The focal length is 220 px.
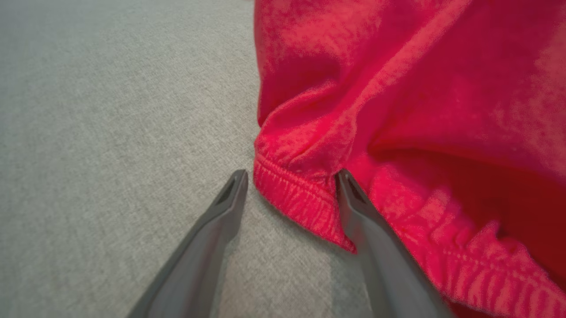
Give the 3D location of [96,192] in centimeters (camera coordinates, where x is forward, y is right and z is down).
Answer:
(10.8, -9.6, 1.7)

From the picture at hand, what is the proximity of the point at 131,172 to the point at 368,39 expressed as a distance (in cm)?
12.8

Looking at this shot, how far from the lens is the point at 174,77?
0.167 meters

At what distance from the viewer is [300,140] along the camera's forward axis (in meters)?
0.092

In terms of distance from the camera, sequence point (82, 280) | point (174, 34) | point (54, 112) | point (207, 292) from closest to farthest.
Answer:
point (207, 292)
point (82, 280)
point (54, 112)
point (174, 34)

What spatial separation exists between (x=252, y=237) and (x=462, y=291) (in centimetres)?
8.6

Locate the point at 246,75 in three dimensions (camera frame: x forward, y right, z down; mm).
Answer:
(177, -29, -68)

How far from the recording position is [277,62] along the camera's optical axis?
0.080m

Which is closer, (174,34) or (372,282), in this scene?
(372,282)

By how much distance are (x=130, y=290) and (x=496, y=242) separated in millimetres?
148

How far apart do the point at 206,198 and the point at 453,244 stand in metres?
0.112

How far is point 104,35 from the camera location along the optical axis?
201 millimetres

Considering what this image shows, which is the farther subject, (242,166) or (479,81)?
(242,166)

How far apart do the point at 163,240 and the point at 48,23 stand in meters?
0.296

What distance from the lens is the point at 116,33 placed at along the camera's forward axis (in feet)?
0.673

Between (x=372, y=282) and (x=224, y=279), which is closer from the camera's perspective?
(x=372, y=282)

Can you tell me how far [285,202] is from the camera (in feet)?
0.323

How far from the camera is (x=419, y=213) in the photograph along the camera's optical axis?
0.092 m

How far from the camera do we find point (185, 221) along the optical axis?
0.102 m

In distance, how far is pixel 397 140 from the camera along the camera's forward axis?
9.0 cm

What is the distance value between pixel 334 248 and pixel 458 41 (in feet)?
0.301

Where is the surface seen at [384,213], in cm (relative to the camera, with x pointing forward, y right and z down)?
(9.4, 4.4, 2.4)

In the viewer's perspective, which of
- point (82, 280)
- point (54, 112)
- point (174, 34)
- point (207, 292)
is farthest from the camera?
point (174, 34)
